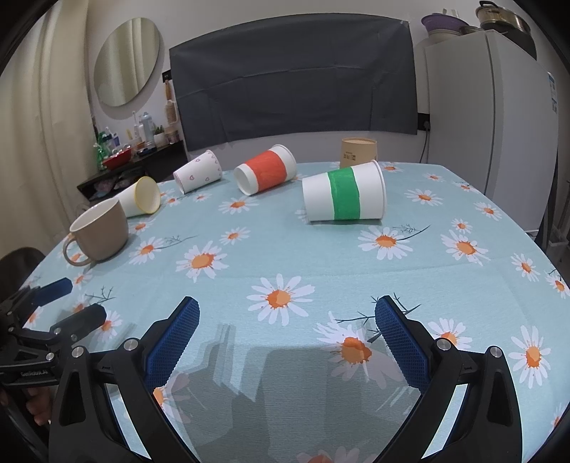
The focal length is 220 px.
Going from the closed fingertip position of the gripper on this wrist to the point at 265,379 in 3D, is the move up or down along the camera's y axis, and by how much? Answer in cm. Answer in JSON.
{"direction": "down", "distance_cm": 5.5}

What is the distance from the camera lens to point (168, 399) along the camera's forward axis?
0.103 meters

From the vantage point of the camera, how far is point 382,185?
212 millimetres

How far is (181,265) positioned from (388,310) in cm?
21.3

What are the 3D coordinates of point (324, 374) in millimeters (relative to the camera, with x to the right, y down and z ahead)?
(26, 87, 118)

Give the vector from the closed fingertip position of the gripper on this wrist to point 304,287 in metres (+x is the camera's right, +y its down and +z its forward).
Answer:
(0.016, 0.007, 0.055)

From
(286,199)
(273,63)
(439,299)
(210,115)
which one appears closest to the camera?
(439,299)

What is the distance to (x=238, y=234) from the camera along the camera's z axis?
0.266 m

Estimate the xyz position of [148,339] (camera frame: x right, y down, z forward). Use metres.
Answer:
(-0.053, 0.040, 0.067)

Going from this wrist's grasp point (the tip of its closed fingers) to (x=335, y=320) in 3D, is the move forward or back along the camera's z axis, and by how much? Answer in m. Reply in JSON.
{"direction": "forward", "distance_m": 0.023}

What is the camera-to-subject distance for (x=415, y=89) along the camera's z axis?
70.8cm

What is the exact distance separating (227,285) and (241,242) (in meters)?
0.067

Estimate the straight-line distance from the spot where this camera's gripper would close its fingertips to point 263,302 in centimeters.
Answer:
5.2

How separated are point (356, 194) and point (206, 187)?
330 mm

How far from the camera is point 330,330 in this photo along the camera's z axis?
14.6cm

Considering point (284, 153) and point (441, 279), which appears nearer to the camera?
point (441, 279)

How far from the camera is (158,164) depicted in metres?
0.831

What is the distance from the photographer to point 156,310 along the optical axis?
17.3cm

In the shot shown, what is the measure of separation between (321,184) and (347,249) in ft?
0.251

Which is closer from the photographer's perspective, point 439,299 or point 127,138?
point 439,299

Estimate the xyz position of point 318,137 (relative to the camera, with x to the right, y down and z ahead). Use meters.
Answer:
(0.155, -0.455, 0.922)

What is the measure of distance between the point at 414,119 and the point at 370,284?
1.010 metres

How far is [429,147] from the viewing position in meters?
0.838

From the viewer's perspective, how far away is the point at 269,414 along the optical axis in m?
0.098

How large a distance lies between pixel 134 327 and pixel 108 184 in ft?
3.682

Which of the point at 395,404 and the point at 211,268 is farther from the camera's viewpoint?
the point at 211,268

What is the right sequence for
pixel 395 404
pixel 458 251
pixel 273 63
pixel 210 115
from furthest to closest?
pixel 210 115 > pixel 273 63 > pixel 458 251 > pixel 395 404
